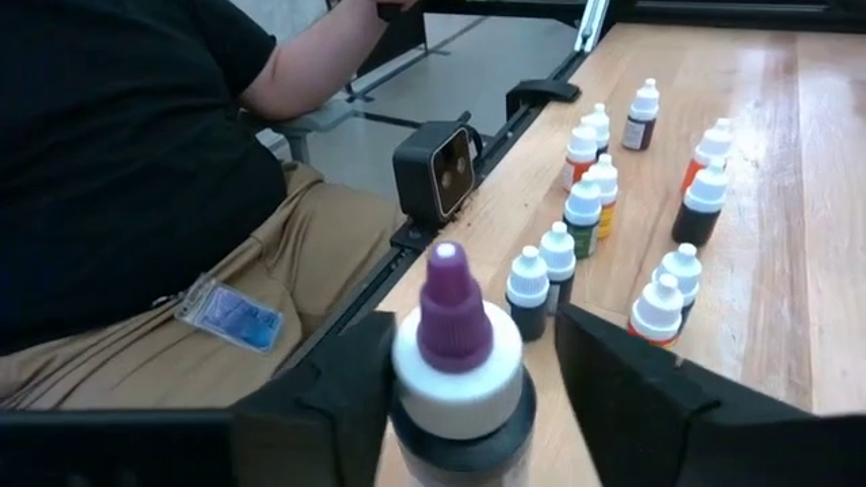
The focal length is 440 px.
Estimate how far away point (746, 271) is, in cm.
22.1
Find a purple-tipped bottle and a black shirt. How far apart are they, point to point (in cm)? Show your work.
Purple-tipped bottle: pixel (464, 380), depth: about 8.4 cm
Black shirt: pixel (142, 184), depth: about 49.1 cm
Difference across the image: about 34.8 cm
Depth difference = 49.1 - 8.4 = 40.7 cm
Total distance = sqrt(difference across the image^2 + depth difference^2) = sqrt(34.8^2 + 40.7^2) = 53.5 cm
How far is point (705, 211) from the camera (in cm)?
22.3
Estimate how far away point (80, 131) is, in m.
0.446
